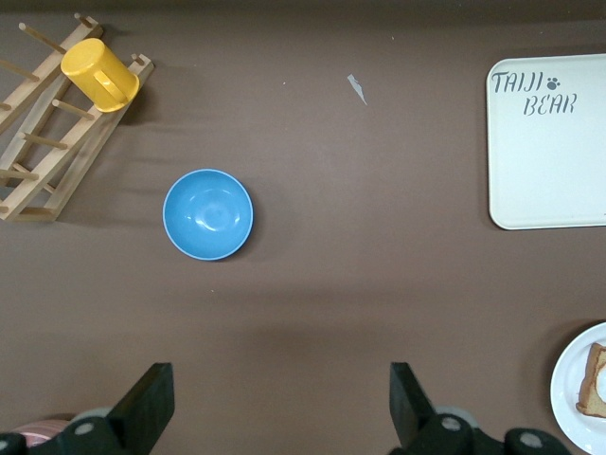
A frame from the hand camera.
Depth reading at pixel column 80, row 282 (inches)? 23.5 inches
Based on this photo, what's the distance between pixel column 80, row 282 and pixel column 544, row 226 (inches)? 29.5 inches
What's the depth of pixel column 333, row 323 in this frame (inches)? 23.2 inches
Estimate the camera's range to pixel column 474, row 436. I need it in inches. 3.9 inches
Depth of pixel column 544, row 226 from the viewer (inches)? 22.5 inches
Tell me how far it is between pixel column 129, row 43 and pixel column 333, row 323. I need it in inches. 21.8 inches
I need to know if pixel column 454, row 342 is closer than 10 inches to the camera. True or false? False
